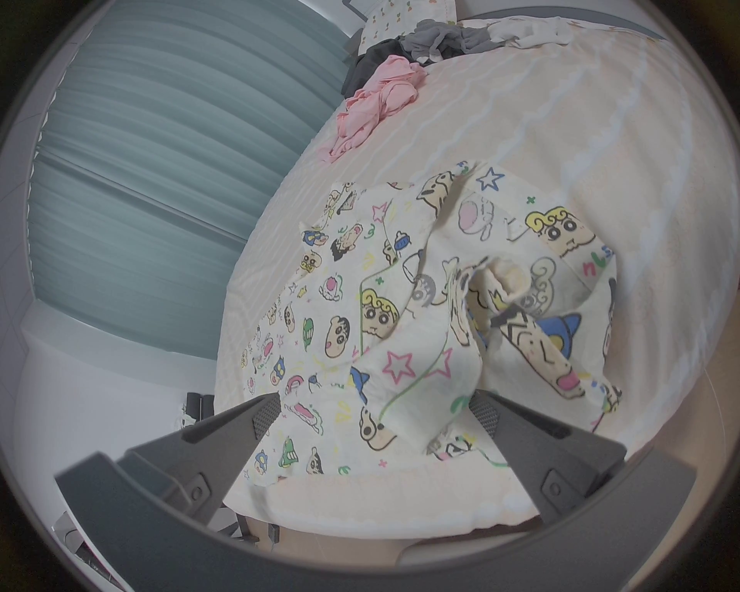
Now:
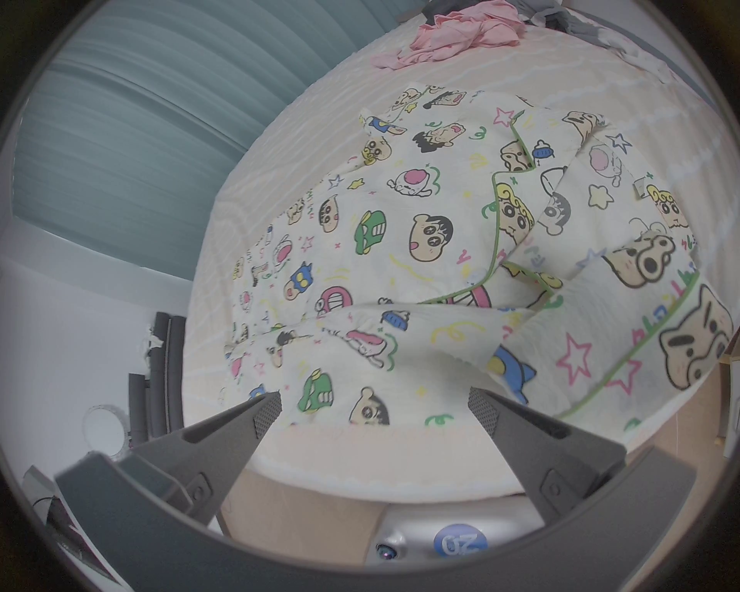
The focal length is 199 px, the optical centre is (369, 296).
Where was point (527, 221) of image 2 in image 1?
[390, 315]
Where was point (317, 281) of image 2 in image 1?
[287, 371]
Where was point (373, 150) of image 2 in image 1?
[308, 262]
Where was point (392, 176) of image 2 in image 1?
[321, 283]
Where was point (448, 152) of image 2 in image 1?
[350, 256]
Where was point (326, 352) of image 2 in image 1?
[291, 424]
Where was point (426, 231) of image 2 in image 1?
[336, 331]
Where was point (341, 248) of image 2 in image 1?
[298, 345]
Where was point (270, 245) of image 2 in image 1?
[260, 341]
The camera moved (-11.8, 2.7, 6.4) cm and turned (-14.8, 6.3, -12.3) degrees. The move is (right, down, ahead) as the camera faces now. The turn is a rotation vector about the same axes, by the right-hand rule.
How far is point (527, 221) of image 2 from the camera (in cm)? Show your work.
Same point in image 1: (390, 315)
Lens distortion: too large to triangulate
Estimated depth ≈ 12.1 cm
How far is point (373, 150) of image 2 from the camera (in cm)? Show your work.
Same point in image 1: (308, 262)
Lens distortion: too large to triangulate
Estimated depth ≈ 22.4 cm
